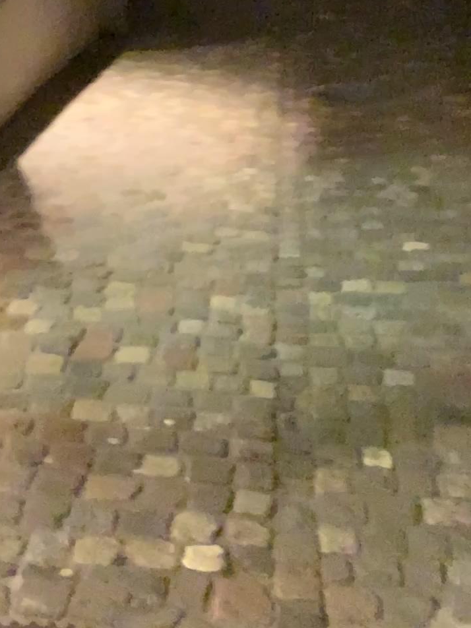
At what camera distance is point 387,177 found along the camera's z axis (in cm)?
449

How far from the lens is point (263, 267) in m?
3.43

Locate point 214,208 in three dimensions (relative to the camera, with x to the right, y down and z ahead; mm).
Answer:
(-80, -400, 3971)

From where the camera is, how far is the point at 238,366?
2.76 meters

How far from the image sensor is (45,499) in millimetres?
2140

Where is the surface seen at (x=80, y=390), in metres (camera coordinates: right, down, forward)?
(-0.37, 0.18, 2.55)

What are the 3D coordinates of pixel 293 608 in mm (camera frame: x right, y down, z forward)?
(104, 526, 1893)

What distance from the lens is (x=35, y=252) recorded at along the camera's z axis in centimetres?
335

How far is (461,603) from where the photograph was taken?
75.5 inches

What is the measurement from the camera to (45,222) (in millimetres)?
3619

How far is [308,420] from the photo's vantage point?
2.52 meters

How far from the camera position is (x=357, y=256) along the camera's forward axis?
3.57 m
